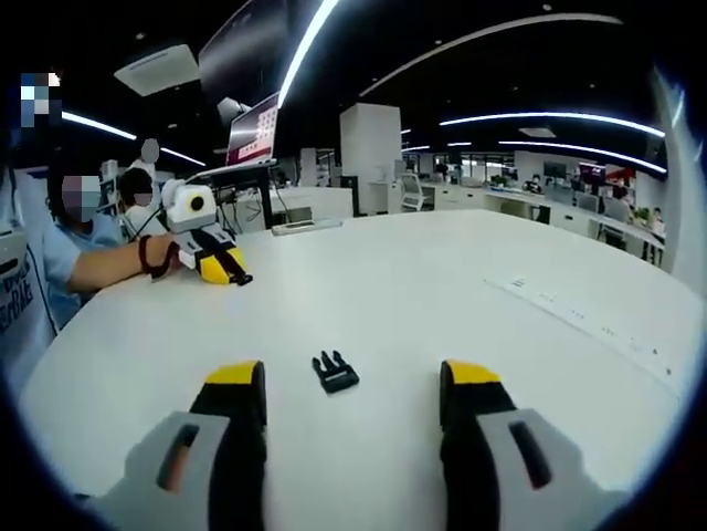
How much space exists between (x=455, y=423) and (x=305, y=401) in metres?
0.077

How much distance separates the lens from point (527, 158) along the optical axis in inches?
140.14

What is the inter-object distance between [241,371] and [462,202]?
2.812m

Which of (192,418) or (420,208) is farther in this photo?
(420,208)

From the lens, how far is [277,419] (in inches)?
3.73

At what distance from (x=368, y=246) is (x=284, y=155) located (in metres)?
5.229

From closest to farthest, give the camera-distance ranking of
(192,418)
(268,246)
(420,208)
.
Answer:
(192,418) → (268,246) → (420,208)

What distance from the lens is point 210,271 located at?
0.836 ft

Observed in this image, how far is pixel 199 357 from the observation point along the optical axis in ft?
0.444

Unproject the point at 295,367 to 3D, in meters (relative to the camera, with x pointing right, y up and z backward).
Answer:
(-0.036, -0.063, -0.133)

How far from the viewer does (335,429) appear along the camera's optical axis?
9.1 cm

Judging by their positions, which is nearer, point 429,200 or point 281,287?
point 281,287

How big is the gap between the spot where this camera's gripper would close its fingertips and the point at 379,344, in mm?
25

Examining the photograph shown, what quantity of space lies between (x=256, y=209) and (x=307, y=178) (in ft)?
11.487

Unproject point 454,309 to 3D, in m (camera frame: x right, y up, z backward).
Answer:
(0.087, -0.036, -0.184)

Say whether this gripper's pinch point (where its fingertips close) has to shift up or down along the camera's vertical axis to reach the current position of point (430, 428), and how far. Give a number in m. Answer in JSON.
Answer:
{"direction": "down", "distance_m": 0.021}

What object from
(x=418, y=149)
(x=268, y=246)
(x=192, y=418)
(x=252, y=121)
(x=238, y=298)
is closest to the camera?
(x=192, y=418)

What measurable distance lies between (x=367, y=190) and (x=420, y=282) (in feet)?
14.462

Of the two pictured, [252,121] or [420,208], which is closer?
[252,121]

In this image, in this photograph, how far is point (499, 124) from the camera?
3.591m

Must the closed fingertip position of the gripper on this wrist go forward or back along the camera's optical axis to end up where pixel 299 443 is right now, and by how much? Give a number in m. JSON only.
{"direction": "back", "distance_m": 0.045}

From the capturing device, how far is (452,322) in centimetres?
16.7

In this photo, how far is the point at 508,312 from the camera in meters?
0.169

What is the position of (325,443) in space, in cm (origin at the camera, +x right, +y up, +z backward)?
(-1.3, -8.0, -8.3)

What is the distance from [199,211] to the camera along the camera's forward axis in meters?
0.277

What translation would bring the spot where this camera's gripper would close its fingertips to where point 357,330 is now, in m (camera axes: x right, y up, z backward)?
(-0.008, 0.008, -0.041)

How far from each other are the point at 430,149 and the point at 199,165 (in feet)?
18.281
